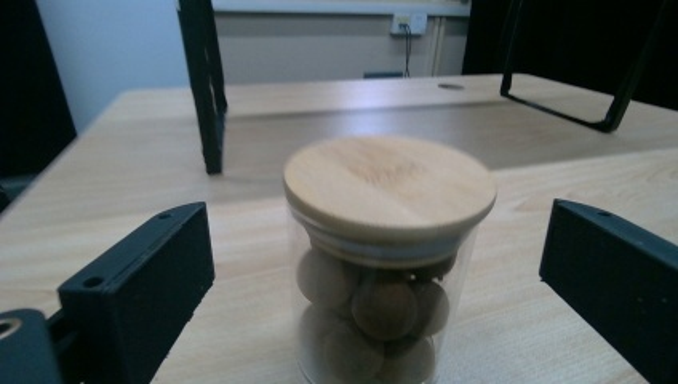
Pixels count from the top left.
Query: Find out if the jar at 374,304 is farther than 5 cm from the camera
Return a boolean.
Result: True
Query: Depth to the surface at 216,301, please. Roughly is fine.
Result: It's about 18 cm away.
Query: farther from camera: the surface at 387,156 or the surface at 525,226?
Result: The surface at 525,226 is further.
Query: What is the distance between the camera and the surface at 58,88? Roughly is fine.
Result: It's 127 cm away.
